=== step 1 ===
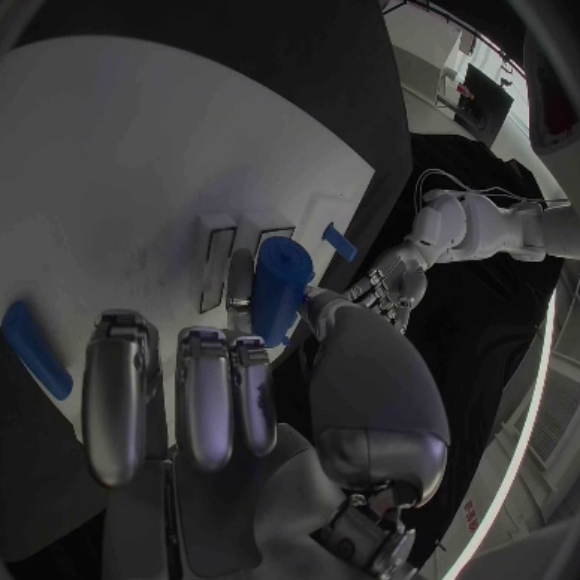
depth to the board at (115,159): 53 mm
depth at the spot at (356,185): 259 mm
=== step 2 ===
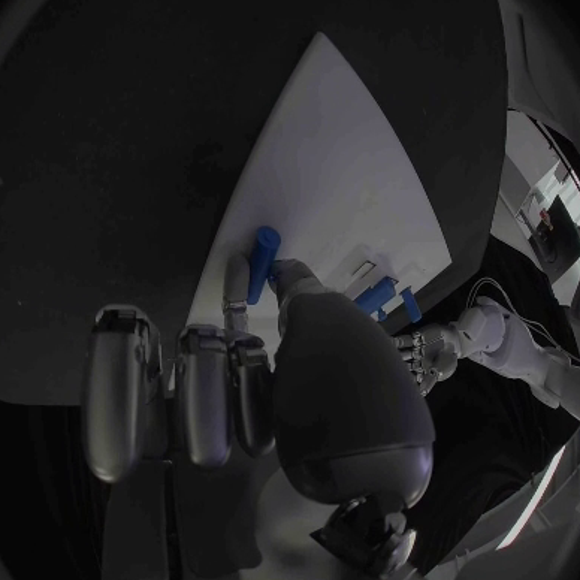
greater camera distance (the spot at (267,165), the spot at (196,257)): the spot at (196,257)
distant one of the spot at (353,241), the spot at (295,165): the spot at (353,241)
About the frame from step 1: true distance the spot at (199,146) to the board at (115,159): 38 mm
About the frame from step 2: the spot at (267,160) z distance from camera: 91 mm
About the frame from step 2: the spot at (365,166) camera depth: 112 mm
